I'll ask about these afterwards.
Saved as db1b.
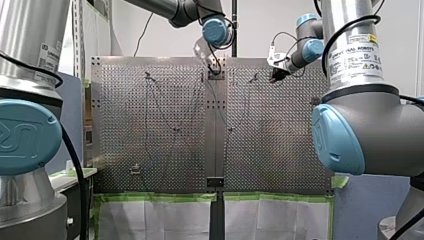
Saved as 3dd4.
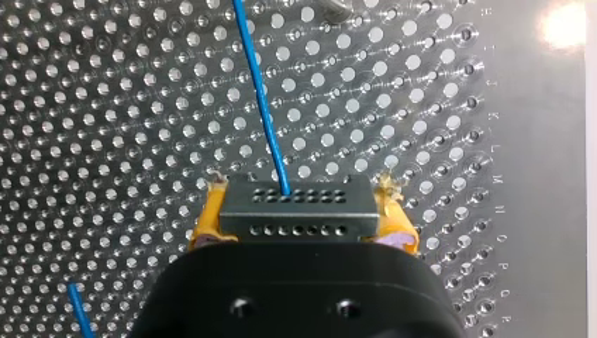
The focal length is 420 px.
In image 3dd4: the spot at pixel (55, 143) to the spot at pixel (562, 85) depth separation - 68 millimeters
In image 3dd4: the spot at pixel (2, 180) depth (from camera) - 362 millimeters
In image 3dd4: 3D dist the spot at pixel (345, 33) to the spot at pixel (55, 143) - 241 millimeters
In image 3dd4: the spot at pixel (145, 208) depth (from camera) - 339 millimeters
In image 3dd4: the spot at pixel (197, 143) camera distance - 313 millimeters
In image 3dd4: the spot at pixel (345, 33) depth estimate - 290 millimeters
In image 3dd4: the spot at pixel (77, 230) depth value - 360 millimeters
